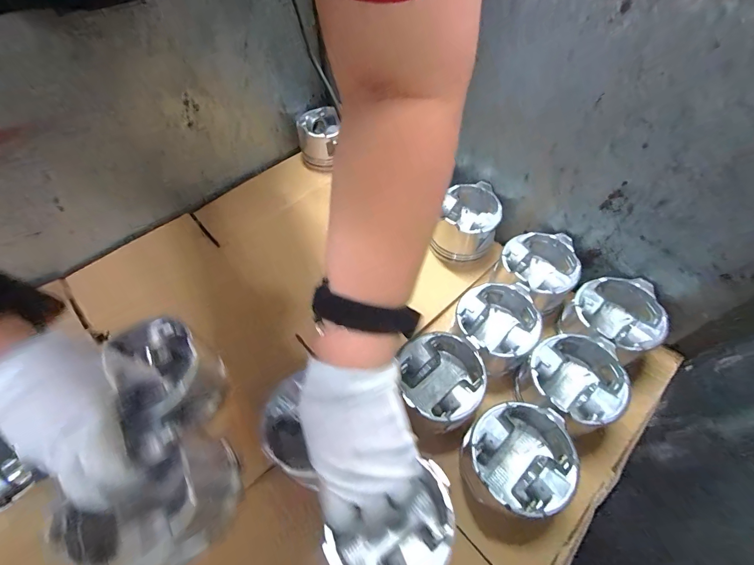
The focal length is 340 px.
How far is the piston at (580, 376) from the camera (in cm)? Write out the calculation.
Endpoints: (530, 355), (627, 406)
True size ≈ 12.8 cm
Size in pixels = sqrt((627 - 530)^2 + (406 - 355)^2) = 110 px
Depth = focal length * true size / size in pixels = 340 * 12.8 / 110 = 39.6 cm
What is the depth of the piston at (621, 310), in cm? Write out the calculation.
Endpoints: (559, 320), (669, 320)
True size ≈ 13.7 cm
Size in pixels = 669 - 559 = 110 px
Depth = focal length * true size / size in pixels = 340 * 13.7 / 110 = 42.3 cm
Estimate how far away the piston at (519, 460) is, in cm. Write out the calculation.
Endpoints: (459, 462), (579, 462)
True size ≈ 12.6 cm
Size in pixels = 579 - 459 = 120 px
Depth = focal length * true size / size in pixels = 340 * 12.6 / 120 = 35.7 cm
